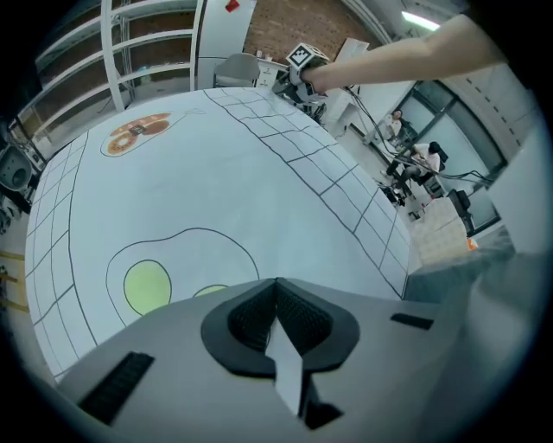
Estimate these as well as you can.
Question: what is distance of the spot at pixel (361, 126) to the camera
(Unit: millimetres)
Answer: Close to 2681 millimetres.

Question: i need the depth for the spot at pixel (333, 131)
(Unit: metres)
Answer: Roughly 2.162 metres.

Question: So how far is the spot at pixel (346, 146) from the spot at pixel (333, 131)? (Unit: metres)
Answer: Estimated: 0.486 metres.

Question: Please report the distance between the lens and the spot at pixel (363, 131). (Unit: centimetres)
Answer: It's about 271.4 centimetres away.

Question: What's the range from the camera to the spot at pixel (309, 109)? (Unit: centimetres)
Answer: Around 191.8 centimetres.

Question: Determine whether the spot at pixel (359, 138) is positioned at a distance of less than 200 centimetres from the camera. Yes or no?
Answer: no

